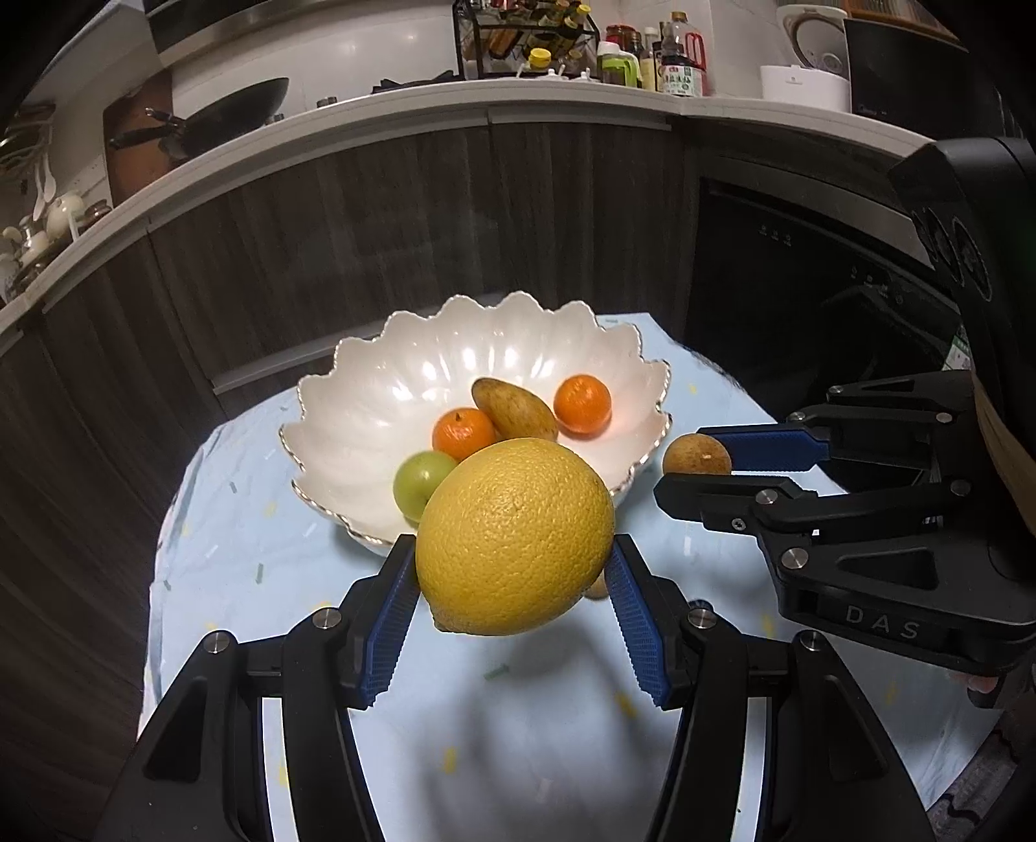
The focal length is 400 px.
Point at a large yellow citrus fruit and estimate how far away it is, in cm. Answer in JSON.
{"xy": [516, 533], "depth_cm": 9.0}
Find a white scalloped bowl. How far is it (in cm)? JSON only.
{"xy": [368, 413], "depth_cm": 33.1}
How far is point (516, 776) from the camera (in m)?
0.142
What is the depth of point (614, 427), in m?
0.300
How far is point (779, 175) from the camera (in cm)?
40.5
